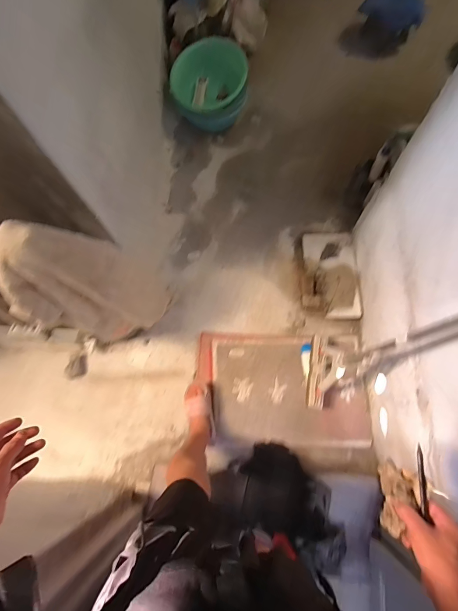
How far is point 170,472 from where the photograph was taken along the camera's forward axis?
0.794 meters

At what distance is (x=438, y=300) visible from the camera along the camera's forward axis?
80.1 centimetres

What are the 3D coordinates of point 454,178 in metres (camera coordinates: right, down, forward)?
(0.505, -0.284, 0.730)

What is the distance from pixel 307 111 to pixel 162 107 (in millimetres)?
754

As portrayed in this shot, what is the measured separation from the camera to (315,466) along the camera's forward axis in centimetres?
117.2

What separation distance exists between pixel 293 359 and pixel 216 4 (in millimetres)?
1674

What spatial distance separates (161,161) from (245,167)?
40.4cm

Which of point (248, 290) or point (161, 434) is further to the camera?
point (248, 290)

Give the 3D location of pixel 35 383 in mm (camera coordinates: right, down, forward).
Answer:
(-757, 306, 1279)

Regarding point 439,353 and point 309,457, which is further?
point 309,457

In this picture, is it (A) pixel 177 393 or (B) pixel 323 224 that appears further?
(B) pixel 323 224

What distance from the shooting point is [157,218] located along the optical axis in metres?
1.512

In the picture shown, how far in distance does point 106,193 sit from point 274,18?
179.6 cm

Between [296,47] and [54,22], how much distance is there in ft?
5.446

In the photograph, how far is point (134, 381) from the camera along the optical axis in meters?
1.283

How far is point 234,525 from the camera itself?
102.4 centimetres

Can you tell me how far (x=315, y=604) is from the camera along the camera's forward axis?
41.7cm

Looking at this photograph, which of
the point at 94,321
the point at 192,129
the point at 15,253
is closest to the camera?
the point at 15,253

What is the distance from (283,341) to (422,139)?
2.611 ft

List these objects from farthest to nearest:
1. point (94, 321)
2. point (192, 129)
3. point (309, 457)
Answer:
point (192, 129), point (309, 457), point (94, 321)

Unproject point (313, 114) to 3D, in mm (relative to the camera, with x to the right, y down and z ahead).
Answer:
(446, -1004, 1719)

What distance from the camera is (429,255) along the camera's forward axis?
82.3 centimetres

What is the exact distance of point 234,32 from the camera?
1.689 m
